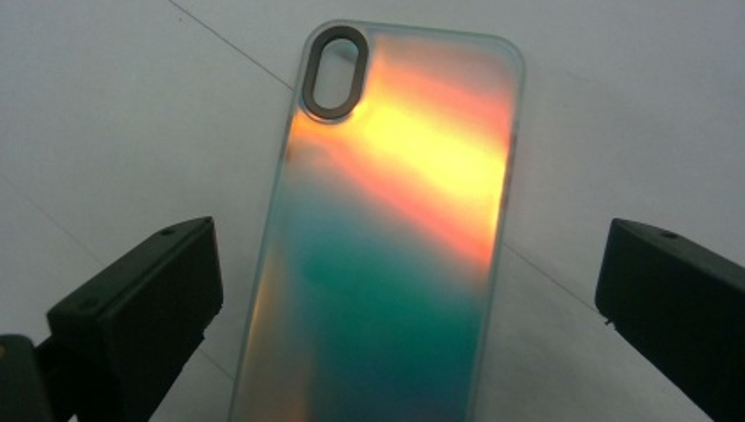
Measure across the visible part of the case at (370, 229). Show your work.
Real span: about 7.7 cm
Edges: (268, 213), (495, 249)
Span in pixels = sqrt((495 - 268)^2 + (249 - 213)^2) = 230 px
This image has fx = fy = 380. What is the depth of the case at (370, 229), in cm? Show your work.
Depth = focal length * real span / span in pixels = 380 * 7.7 / 230 = 12.7 cm
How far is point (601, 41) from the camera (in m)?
0.129
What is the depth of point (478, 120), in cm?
12.7
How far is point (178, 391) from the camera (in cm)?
13.1
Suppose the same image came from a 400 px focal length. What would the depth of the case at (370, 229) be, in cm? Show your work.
Depth = focal length * real span / span in pixels = 400 * 7.7 / 230 = 13.4 cm
